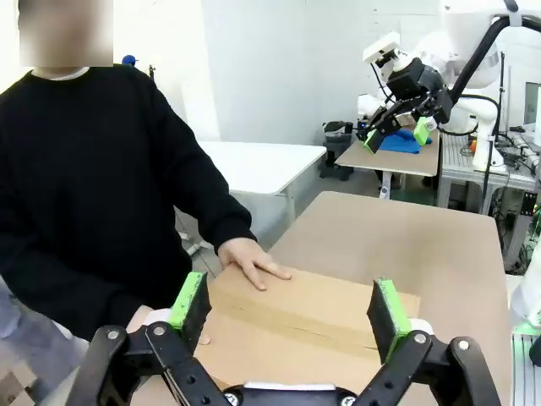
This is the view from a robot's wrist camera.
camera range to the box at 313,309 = 45.3 cm
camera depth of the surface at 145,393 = 43.4 cm
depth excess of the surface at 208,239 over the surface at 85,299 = 20.7 cm
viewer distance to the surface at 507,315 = 46.1 cm
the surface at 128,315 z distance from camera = 42.7 cm
